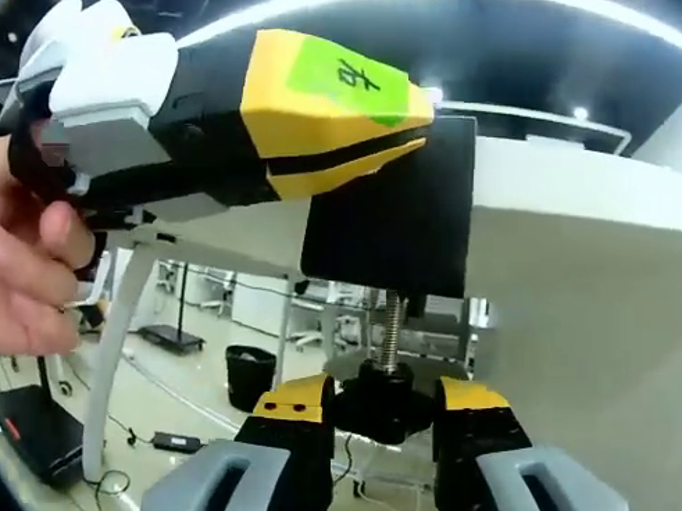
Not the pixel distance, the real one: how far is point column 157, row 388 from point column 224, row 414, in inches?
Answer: Estimated: 15.0 inches.
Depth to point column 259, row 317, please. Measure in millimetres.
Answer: Close to 2957 millimetres.
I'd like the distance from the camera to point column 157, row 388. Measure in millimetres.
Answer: About 1136 millimetres from the camera.
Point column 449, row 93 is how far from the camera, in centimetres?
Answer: It's about 269.6 centimetres away.
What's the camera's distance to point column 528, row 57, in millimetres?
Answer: I'd estimate 1823 millimetres.
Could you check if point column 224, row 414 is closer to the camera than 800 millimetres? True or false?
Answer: False.
